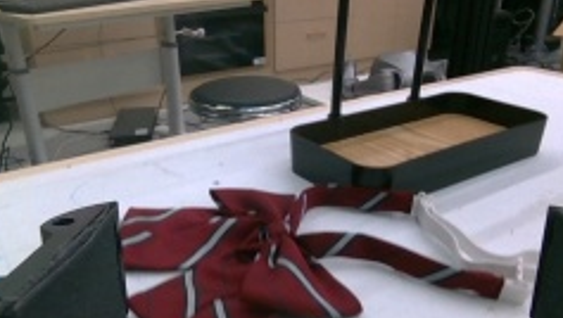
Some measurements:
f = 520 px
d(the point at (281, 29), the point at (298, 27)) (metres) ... 0.11
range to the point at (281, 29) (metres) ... 3.02
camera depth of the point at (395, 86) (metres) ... 2.52
